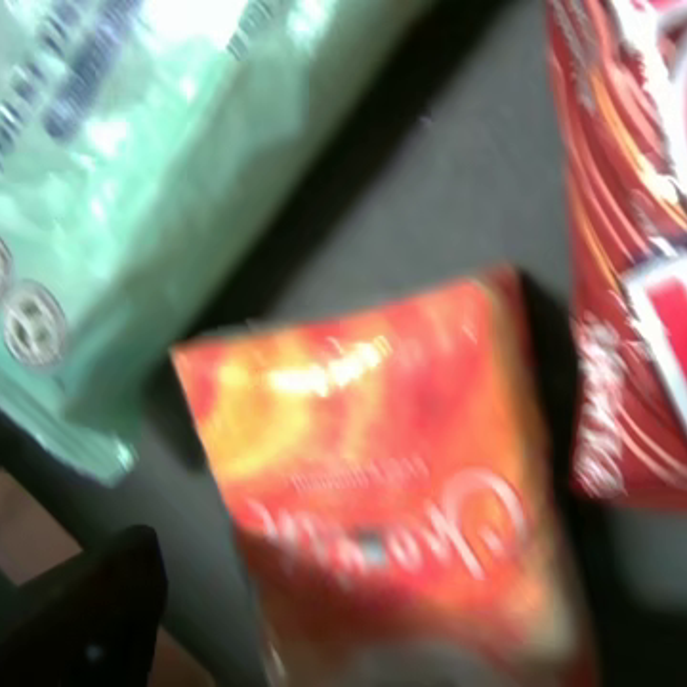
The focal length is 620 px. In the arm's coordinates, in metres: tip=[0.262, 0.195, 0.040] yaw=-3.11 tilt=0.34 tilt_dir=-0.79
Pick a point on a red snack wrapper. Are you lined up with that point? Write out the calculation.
Red snack wrapper: pixel (369, 420)
Where the gripper would land: (428, 563)
Offset right in the image ≈ -0.008 m
Offset up in the image ≈ 0.024 m
Image right, in the arm's axes = (cos(yaw), sin(yaw)) = (cos(-3.11), sin(-3.11)) = (-1.000, -0.032)
Image up, in the arm's axes = (-sin(yaw), cos(yaw)) = (0.032, -1.000)
Move = offset right * image right + offset up * image up = -0.008 * (-1.000, -0.032) + 0.024 * (0.032, -1.000) = (0.009, -0.024) m
Goal = tip + move = (0.262, 0.195) + (0.009, -0.024) = (0.271, 0.171) m
Distance to move = sqrt(0.009^2 + (-0.024)^2) = 0.026 m
Lined up (within 0.02 m)? 0.026 >= 0.02, so no
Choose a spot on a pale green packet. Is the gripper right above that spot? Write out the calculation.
Pale green packet: pixel (73, 142)
Where the gripper would land: (428, 563)
Offset right in the image ≈ -0.061 m
Offset up in the image ≈ 0.064 m
Image right, in the arm's axes = (cos(yaw), sin(yaw)) = (cos(-3.11), sin(-3.11)) = (-1.000, -0.032)
Image up, in the arm's axes = (-sin(yaw), cos(yaw)) = (0.032, -1.000)
Move = offset right * image right + offset up * image up = -0.061 * (-1.000, -0.032) + 0.064 * (0.032, -1.000) = (0.063, -0.062) m
Goal = tip + move = (0.262, 0.195) + (0.063, -0.062) = (0.325, 0.133) m
Distance to move = sqrt(0.063^2 + (-0.062)^2) = 0.088 m
Lined up (within 0.02 m)? 0.088 >= 0.02, so no
